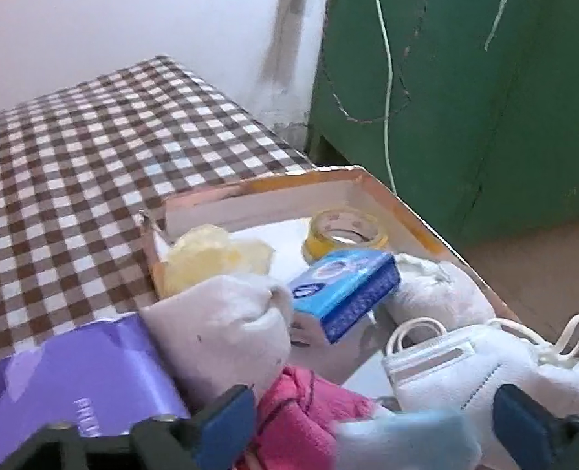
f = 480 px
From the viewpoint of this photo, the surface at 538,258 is 94.3 cm away.
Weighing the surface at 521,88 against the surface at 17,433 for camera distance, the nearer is the surface at 17,433.
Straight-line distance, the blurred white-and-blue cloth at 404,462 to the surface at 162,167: 30.3 cm.
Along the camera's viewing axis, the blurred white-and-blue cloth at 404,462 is 10.9 cm out.
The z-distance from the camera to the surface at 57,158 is 36.3 cm.
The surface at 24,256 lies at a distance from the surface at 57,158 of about 12.0 cm.
